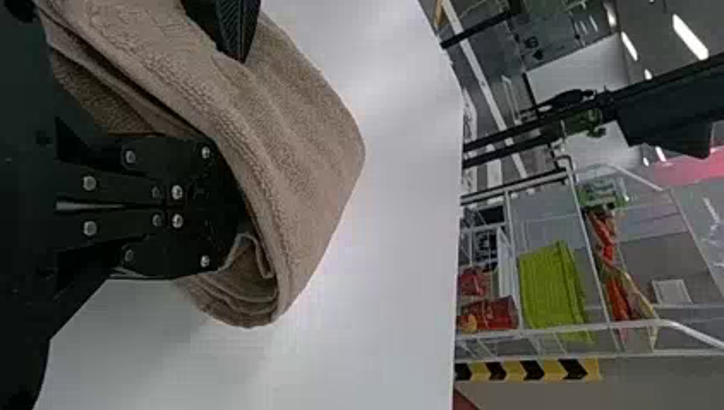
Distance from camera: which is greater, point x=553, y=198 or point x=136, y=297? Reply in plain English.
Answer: Point x=553, y=198, it's more distant.
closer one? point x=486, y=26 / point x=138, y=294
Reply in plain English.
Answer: Pretty sure it's point x=138, y=294.
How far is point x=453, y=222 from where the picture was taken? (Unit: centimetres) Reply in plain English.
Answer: I'd say 54.3 centimetres.
